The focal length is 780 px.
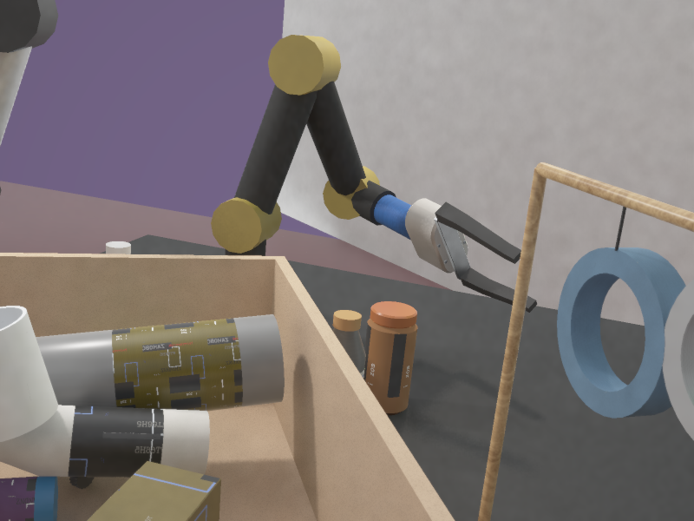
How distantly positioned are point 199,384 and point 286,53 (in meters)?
0.417

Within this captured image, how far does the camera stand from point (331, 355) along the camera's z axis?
2.217 ft

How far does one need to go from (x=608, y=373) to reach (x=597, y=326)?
0.035 metres

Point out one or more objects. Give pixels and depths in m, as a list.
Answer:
- jar (390, 353): 0.910 m

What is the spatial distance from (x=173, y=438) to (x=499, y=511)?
328 millimetres

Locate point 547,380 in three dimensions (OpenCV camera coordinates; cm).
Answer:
(27.9, 16.7, 108.3)

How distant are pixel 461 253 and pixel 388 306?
0.559 ft

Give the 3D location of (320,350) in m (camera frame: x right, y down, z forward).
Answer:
(-0.024, 0.082, 0.714)

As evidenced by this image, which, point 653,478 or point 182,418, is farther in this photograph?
point 653,478

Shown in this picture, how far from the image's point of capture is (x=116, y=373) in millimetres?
704

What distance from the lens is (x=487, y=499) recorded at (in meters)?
0.643

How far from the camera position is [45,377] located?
2.077ft

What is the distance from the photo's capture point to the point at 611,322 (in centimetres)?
134.5

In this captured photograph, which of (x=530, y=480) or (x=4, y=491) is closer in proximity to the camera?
(x=4, y=491)

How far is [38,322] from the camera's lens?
2.888 ft

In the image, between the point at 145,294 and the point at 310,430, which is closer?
the point at 310,430

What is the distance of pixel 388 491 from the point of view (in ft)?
1.737

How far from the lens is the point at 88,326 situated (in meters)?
0.897
